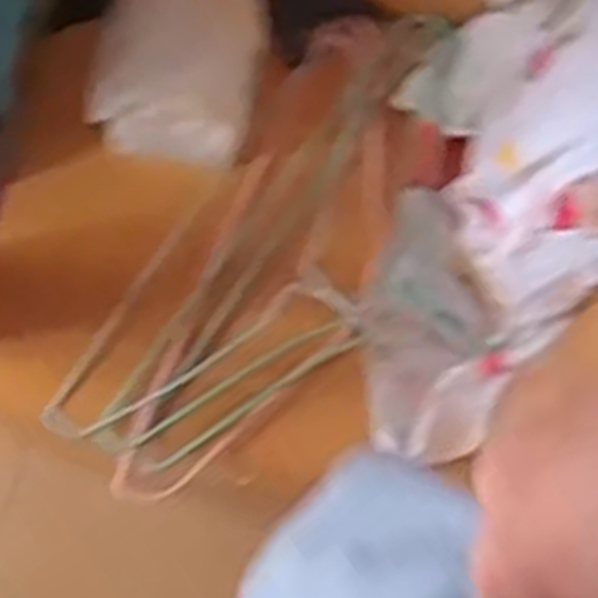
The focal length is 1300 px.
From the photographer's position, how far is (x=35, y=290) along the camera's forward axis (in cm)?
96.7

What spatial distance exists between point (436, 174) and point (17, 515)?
0.515 meters

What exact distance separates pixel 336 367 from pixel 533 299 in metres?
0.280

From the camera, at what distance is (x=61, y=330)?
0.979m

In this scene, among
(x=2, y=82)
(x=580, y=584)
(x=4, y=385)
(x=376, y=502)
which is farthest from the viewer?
(x=4, y=385)

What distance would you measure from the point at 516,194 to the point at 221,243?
0.832 feet

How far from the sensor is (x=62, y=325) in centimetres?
97.7

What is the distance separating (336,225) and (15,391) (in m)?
0.368

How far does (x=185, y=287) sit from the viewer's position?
98.0cm

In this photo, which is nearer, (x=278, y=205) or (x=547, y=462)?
(x=547, y=462)

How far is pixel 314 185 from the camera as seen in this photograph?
3.231ft

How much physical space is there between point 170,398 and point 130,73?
0.248 meters

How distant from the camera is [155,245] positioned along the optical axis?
982 millimetres

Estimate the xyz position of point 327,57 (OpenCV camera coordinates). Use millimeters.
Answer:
(22, -192, 1026)

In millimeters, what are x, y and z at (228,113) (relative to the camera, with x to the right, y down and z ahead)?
(-53, -139, 968)

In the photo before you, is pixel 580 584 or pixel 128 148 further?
pixel 128 148

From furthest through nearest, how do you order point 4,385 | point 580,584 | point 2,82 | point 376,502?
point 4,385 > point 2,82 > point 376,502 > point 580,584

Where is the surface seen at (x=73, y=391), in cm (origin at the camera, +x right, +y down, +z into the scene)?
(-16.3, 6.6, 94.0)

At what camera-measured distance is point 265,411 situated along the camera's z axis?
3.203 ft

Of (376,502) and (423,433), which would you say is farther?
(423,433)

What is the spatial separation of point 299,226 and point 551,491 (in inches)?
26.14

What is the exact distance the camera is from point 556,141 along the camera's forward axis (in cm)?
75.6

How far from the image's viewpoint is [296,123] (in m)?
1.007
